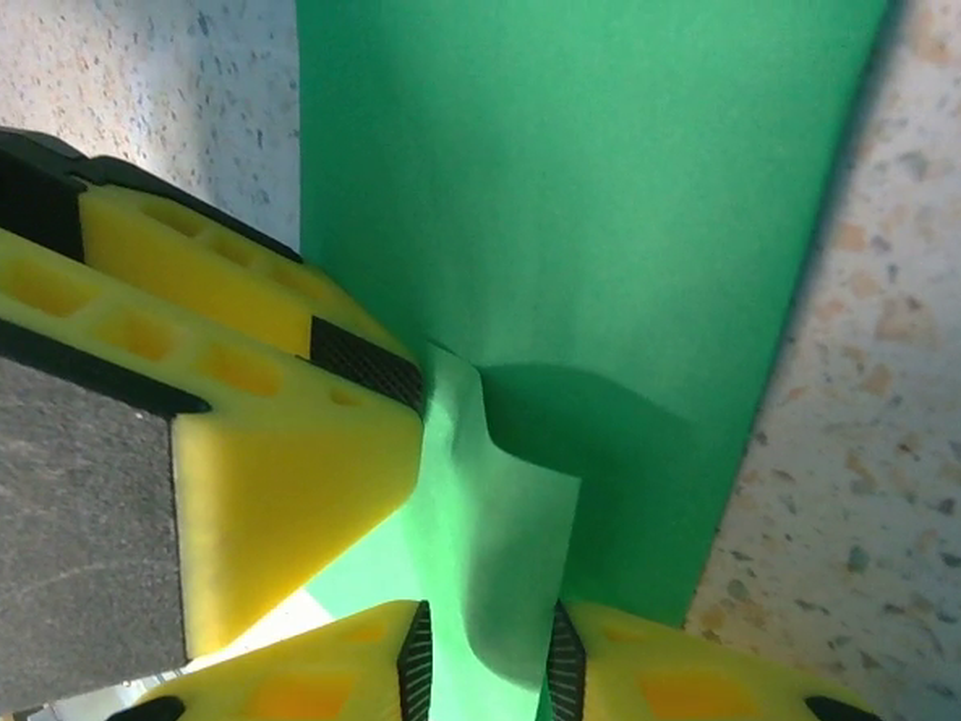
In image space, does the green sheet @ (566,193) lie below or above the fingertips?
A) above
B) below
A) above
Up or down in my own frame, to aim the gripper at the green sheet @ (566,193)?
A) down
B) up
B) up
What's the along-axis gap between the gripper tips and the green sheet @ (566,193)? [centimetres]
1.9 centimetres
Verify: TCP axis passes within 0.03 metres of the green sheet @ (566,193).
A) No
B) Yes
A) No
